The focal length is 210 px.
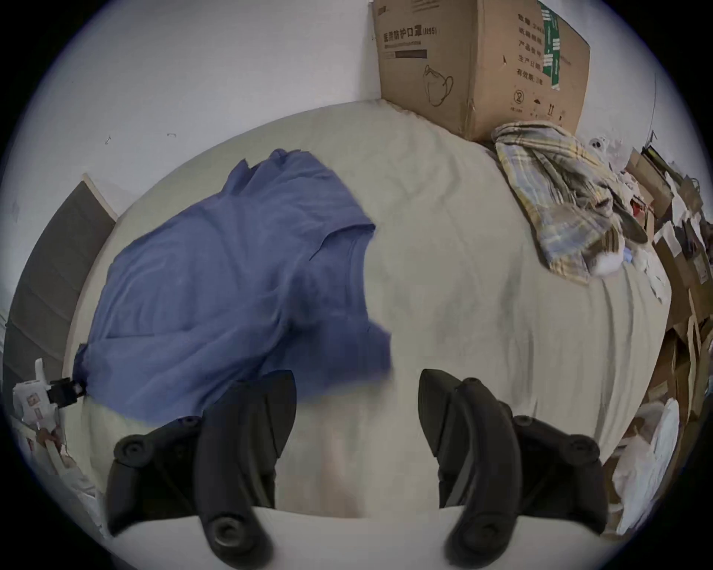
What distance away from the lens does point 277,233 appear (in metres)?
0.230

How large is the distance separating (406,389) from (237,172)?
0.411 metres

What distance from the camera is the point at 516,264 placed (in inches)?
7.32

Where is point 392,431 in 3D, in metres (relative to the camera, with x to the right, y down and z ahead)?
(0.026, 0.105, 0.126)

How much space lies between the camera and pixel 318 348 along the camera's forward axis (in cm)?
15.9

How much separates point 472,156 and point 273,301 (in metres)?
0.416

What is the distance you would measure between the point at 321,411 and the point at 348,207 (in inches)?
8.46

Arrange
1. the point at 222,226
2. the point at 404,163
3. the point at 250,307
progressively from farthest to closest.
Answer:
1. the point at 404,163
2. the point at 222,226
3. the point at 250,307

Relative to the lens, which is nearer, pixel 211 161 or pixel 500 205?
pixel 500 205

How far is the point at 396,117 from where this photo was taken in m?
0.468

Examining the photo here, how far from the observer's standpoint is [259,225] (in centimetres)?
24.1

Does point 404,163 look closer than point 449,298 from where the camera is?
No

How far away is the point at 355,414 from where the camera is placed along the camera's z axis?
0.446ft

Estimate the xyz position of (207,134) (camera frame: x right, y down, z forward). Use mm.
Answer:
(-636, -649, 597)

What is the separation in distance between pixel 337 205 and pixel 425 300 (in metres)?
0.154

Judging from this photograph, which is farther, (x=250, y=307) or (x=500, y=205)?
(x=500, y=205)

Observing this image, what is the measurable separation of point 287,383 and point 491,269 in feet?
0.677

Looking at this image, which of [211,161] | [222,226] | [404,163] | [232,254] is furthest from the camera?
[211,161]

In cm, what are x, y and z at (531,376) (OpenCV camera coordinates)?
(14.9, 7.8, 12.7)

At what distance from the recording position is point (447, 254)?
0.202 m

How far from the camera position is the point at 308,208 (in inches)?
9.72

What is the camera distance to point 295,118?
1.948ft

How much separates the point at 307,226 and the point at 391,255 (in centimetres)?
10.0
